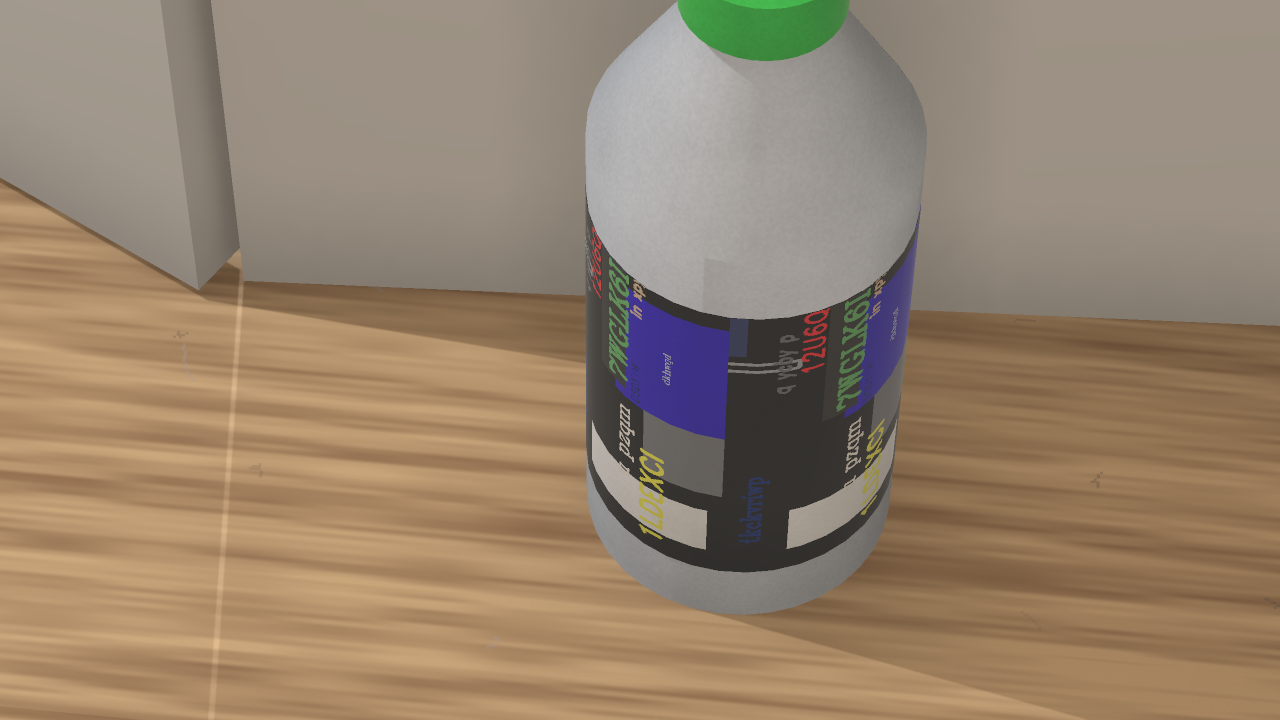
From the lens, point (693,163) is about 66 cm away.
The camera is separated from point (1275,14) by 73 cm.
Along the camera's viewing axis, point (548,202) is 78 cm out.
Point (811,155) is at a depth of 66 cm.
